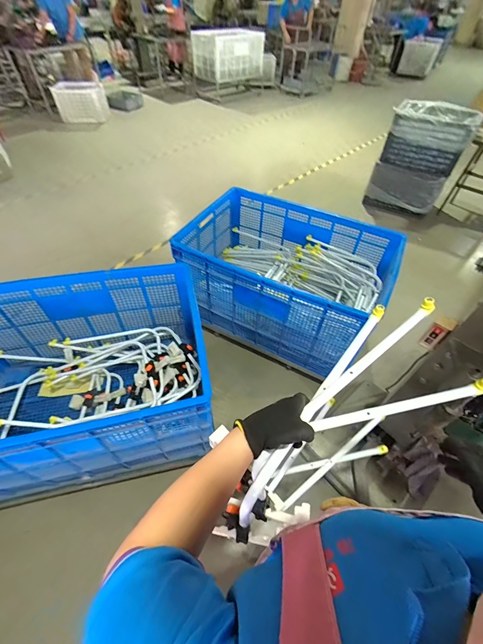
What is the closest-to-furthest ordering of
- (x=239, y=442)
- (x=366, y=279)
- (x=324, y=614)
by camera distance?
(x=324, y=614), (x=239, y=442), (x=366, y=279)

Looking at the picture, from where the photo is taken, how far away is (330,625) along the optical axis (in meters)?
0.169

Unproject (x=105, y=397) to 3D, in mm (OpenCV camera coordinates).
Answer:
(-652, 363, 1386)

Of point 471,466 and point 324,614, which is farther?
point 471,466

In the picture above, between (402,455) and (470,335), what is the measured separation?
726mm

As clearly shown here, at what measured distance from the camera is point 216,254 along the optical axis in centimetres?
212.0

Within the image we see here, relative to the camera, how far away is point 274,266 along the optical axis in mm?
1926

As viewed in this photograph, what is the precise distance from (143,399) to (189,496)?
3.911ft

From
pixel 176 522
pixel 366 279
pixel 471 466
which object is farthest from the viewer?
pixel 366 279

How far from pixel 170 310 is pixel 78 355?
52.9 centimetres

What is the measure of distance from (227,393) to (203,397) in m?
0.760

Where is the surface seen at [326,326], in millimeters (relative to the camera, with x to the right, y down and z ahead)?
(410, 22, 1390)

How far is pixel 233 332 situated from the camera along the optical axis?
1830 mm

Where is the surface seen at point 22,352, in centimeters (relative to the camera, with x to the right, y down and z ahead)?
(-113.7, 15.9, 150.2)

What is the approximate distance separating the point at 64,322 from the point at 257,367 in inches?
42.70

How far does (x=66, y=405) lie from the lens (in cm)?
144.4

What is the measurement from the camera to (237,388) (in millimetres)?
1704

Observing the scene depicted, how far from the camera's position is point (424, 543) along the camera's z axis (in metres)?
0.228

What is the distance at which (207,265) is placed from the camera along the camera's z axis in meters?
1.483

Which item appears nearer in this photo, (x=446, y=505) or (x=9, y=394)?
(x=446, y=505)

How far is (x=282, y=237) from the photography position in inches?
81.32

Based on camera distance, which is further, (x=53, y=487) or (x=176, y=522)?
(x=53, y=487)

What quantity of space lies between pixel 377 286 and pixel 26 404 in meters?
2.036
